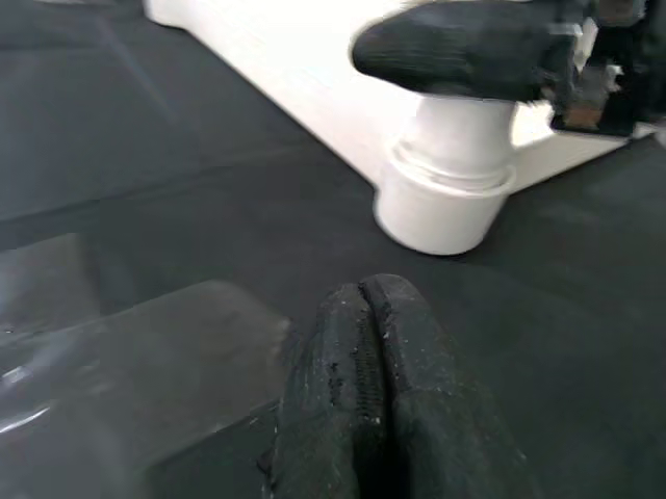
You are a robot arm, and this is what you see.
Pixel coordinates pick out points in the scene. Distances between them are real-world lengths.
**The spot at <69, 131> and the spot at <477, 385>: distance? Answer in a sentence.**
The straight-line distance between the spot at <69, 131> and the spot at <477, 385> is 25.2 centimeters.

**The spot at <536, 338> and the spot at <185, 276>: distance? Answer in a sentence.**
The straight-line distance between the spot at <536, 338> and the spot at <185, 276> is 13.7 centimeters.

**The spot at <468, 129> and the spot at <30, 206>: distance? Answer in a sentence.**
The straight-line distance between the spot at <468, 129> and the spot at <30, 206> is 18.6 centimeters.

**What distance is the spot at <185, 276> from the camera at? Answer in a sentence.**
The estimated depth of the spot at <185, 276> from the camera is 16.4 centimeters.

**Hey, which is nearer the camera, the spot at <477, 385> or the spot at <468, 129>? Answer in a sentence.**
The nearer to the camera, of the spot at <477, 385> and the spot at <468, 129>, is the spot at <477, 385>.

